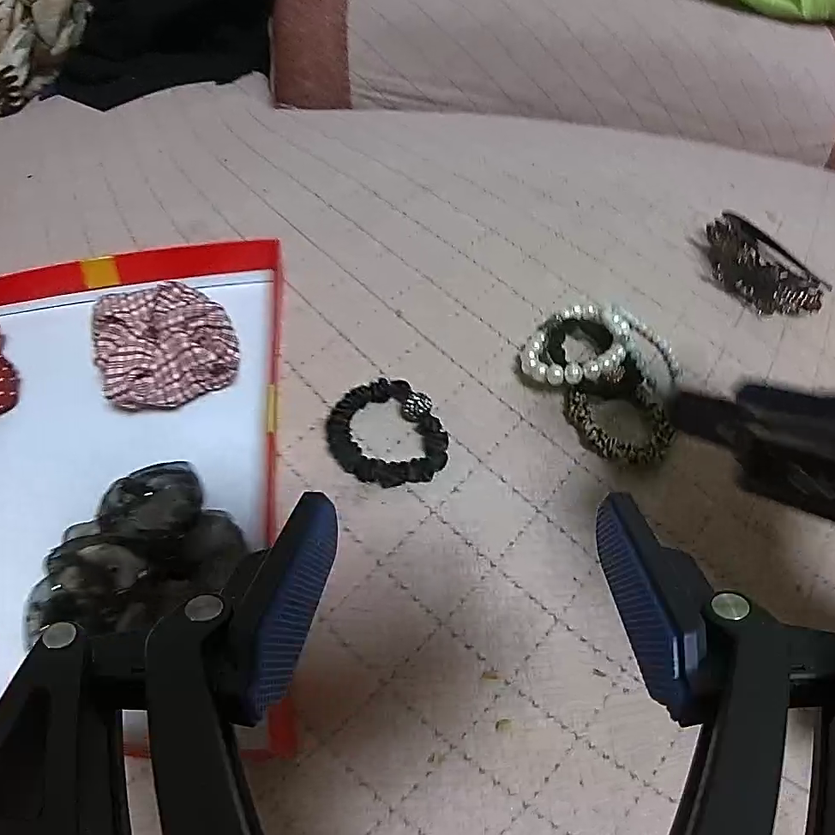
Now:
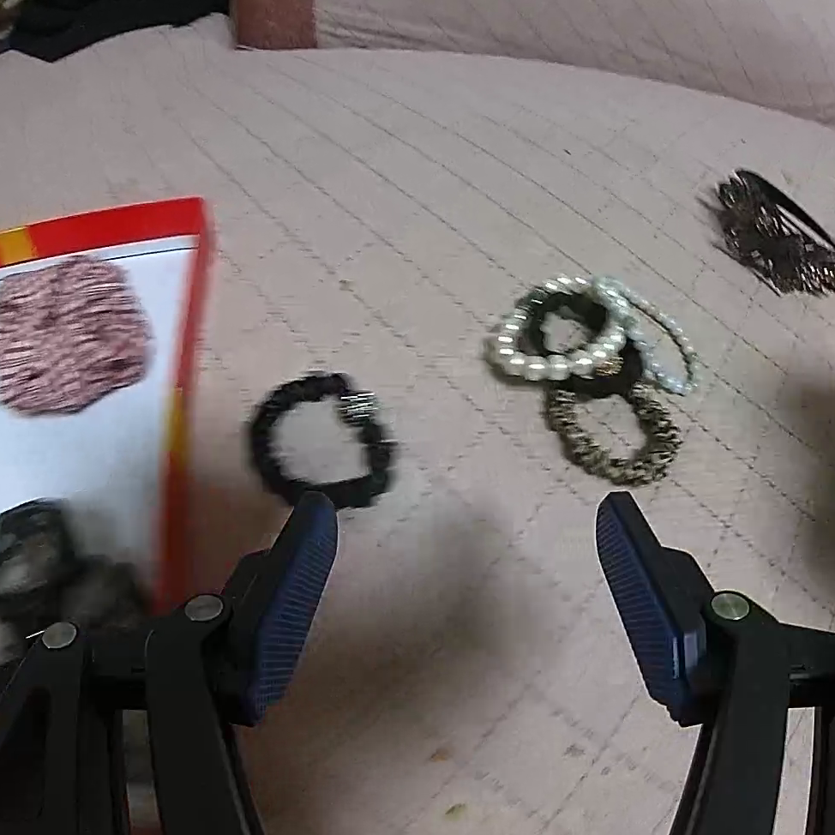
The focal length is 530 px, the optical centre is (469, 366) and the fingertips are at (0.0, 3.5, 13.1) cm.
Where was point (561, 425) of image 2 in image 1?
[578, 419]
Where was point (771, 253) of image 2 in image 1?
[752, 282]
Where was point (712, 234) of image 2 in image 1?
[701, 268]
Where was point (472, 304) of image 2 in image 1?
[503, 329]
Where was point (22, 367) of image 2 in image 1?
[129, 367]
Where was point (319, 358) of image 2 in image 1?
[380, 370]
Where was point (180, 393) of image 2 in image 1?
[271, 393]
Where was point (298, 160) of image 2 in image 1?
[348, 210]
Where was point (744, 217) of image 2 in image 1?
[728, 253]
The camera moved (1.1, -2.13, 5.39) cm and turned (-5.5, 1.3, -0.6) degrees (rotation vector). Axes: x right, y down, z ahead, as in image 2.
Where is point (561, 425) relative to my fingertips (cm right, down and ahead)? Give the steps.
Match in image 1: (578, 419)
Lens distortion: small
Without the rotation = (578, 419) rotated by (5.5, -1.3, 0.6) degrees = (565, 369)
Parallax in y = 369 - 425 = -56 px
Pixels from centre = 369 - 366 = 3 px
Depth = (focal length * move down - pixels from centre * move ahead) / parallax = (530 * (-2.13) - 3 * 5.39) / (-56) = (-1128.9 - 16.17) / (-56) = -1145.07 / (-56) = 20.4 cm
Right of the camera = (x - centre x) * depth / focal length = (561 - 469) * 20.4 / 530 = 3.5 cm
Down from the camera = (y - centre y) * depth / focal length = (425 - 366) * 20.4 / 530 = 2.3 cm
From the fingertips = (right, down, depth) - fingertips = (3.5, 2.3, 20.4) - (0.0, 3.5, 13.1) = (3.5, -1.2, 7.3) cm
Is that point where the fingertips would close? no
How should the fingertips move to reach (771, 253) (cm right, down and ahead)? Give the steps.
Match in image 1: (752, 282)
Lens distortion: too large to triangulate
Depth by eye ~ 27.2 cm
Right of the camera ~ 17.9 cm
Down from the camera ~ -6.7 cm
From the fingertips = (right, down, depth) - fingertips = (17.9, -6.7, 27.2) - (0.0, 3.5, 13.1) = (17.9, -10.2, 14.1) cm
Is that point where the fingertips would close? no
